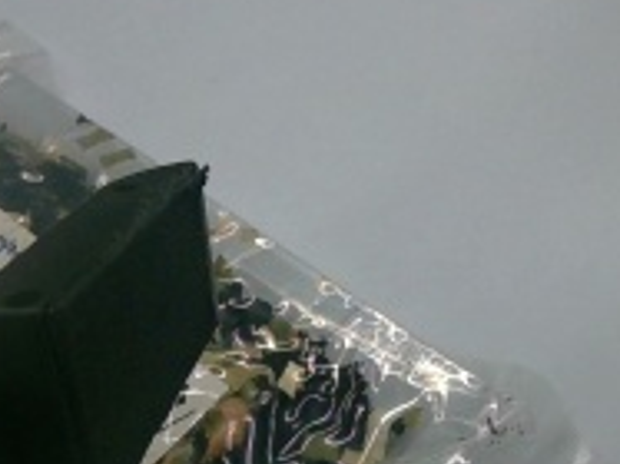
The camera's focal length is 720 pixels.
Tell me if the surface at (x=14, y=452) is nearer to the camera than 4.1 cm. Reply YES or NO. NO
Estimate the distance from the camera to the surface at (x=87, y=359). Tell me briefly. About 7.6 cm.
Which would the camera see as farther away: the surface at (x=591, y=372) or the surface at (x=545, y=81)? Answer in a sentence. The surface at (x=545, y=81) is more distant.
